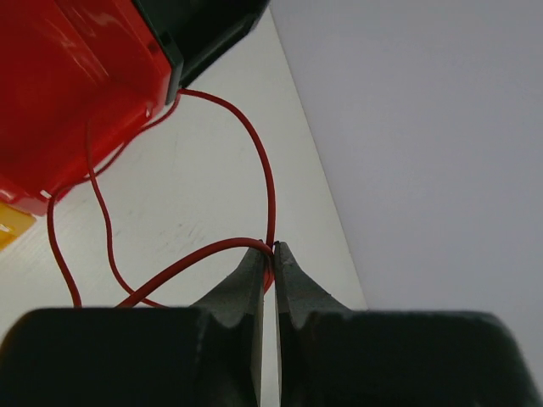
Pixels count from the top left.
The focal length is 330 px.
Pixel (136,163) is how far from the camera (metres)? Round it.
It's about 0.30 metres away.
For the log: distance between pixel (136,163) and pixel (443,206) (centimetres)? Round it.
The distance is about 39 centimetres.
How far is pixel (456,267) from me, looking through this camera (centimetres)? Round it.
Roughly 56 centimetres from the viewpoint.
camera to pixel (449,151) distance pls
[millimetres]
Somewhere near 373 millimetres.
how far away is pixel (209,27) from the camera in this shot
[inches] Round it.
11 inches from the camera.
